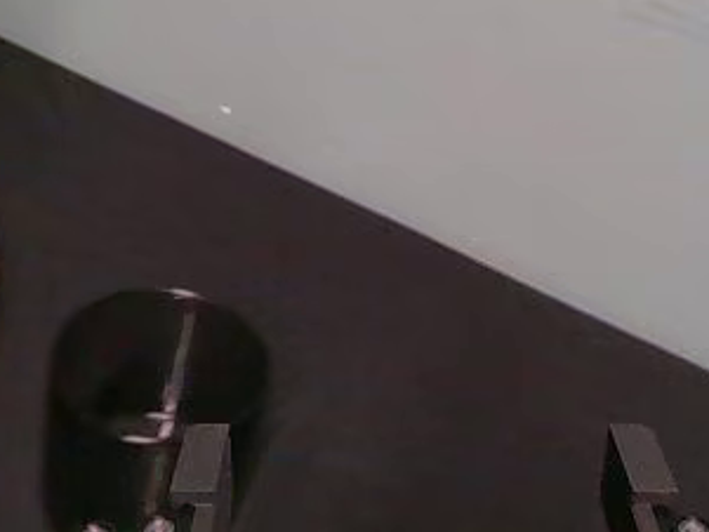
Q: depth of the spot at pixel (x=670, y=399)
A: 16.1 inches
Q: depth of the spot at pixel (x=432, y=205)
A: 18.2 inches
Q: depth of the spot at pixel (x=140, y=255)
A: 16.0 inches
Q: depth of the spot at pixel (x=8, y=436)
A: 12.6 inches
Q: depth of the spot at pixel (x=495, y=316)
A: 16.9 inches
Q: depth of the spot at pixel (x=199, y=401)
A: 12.9 inches
